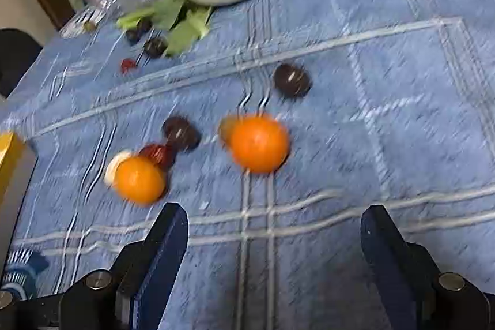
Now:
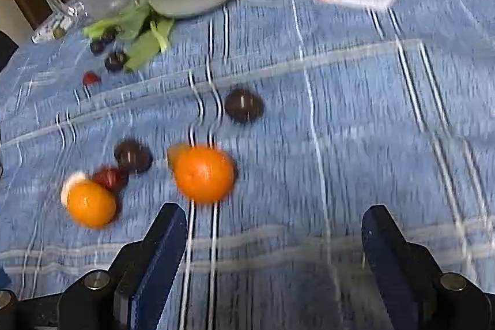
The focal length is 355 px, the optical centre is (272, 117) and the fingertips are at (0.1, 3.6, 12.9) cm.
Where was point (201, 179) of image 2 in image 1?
[257, 148]
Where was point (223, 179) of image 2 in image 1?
[279, 148]
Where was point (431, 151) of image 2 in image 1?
[477, 117]
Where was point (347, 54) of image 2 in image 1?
[390, 32]
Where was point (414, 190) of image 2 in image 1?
[464, 152]
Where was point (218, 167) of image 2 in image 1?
[274, 137]
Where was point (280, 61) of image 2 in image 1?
[325, 40]
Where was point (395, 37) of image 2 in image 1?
[434, 17]
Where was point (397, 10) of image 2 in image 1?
out of view
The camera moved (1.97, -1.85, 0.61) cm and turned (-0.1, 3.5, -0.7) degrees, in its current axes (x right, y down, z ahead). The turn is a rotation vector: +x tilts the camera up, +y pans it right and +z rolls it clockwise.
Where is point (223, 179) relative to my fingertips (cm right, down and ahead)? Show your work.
Same point in image 1: (279, 148)
Lens distortion: small
Corrected for the turn = (279, 148) rotated by (0.1, -3.5, 0.7) degrees = (257, 147)
Parallax in x = 257 - 223 = 34 px
Pixels from centre = 257 - 272 = -15 px
Depth = (focal length × move right - pixels from centre × move ahead) / parallax = (355 × 1.97 - (-15) × 0.61) / 34 = (699.35 - (-9.15)) / 34 = 708.5 / 34 = 20.8 cm
Right of the camera = (x - centre x) × depth / focal length = (223 - 272) × 20.8 / 355 = -2.9 cm
Down from the camera = (y - centre y) × depth / focal length = (179 - 117) × 20.8 / 355 = 3.6 cm
Offset = (right, down, depth) - fingertips = (-2.9, 3.6, 20.8) - (0.1, 3.6, 12.9) = (-3.0, 0.0, 7.9) cm
Between the fingers? no
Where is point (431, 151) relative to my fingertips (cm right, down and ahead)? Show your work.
Same point in image 1: (477, 117)
Lens distortion: too large to triangulate
Depth by eye ≈ 18.8 cm
Right of the camera ≈ 9.1 cm
Down from the camera ≈ 1.9 cm
Offset = (right, down, depth) - fingertips = (9.1, 1.9, 18.8) - (0.1, 3.6, 12.9) = (9.0, -1.7, 5.9) cm
Between the fingers? no
